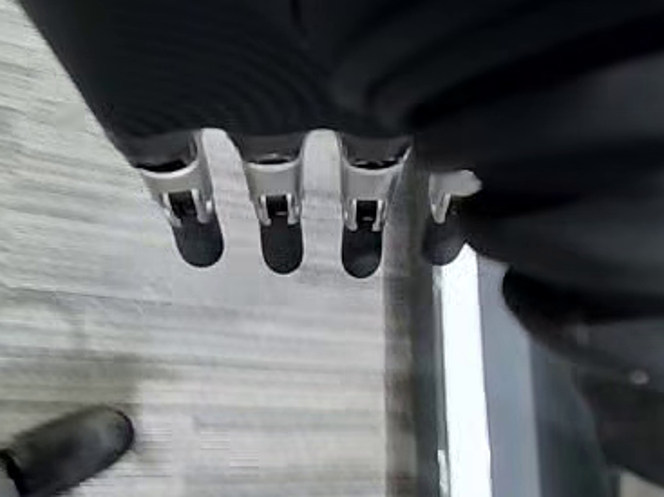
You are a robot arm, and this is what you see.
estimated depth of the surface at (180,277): 617 mm.
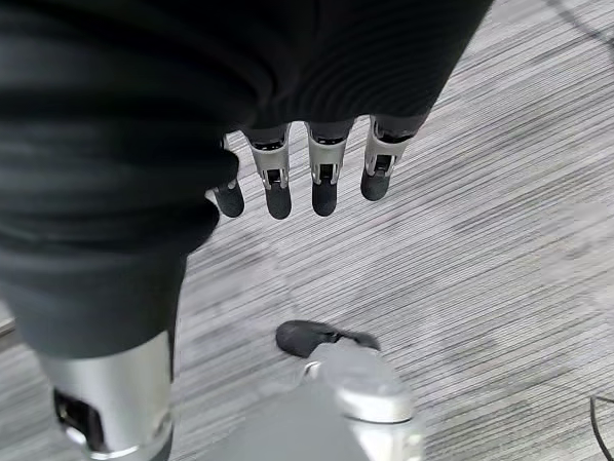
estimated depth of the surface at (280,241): 637 mm.
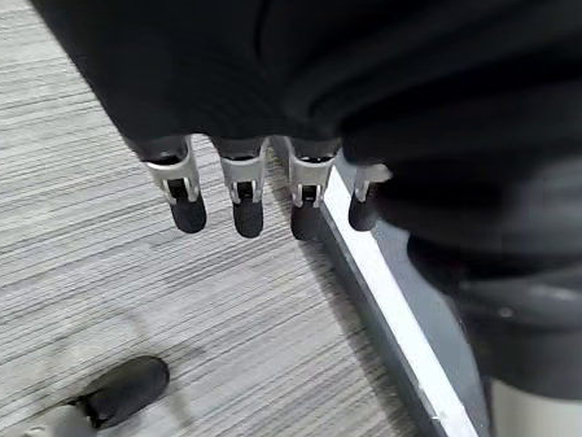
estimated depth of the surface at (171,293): 585 mm.
